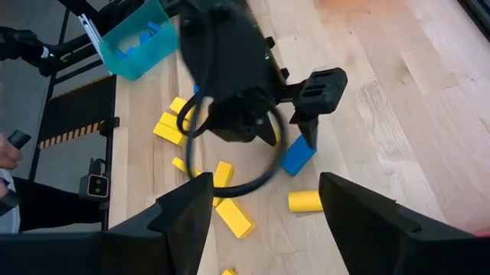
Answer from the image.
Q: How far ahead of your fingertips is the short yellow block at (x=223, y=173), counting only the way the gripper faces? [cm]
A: 28.5 cm.
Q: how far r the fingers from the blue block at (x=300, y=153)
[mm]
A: 284 mm.
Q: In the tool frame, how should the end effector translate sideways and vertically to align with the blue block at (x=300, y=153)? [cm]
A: Right 7.3 cm, down 10.0 cm.
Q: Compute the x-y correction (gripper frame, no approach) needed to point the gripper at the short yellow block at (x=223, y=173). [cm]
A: Left 4.9 cm, down 15.1 cm.
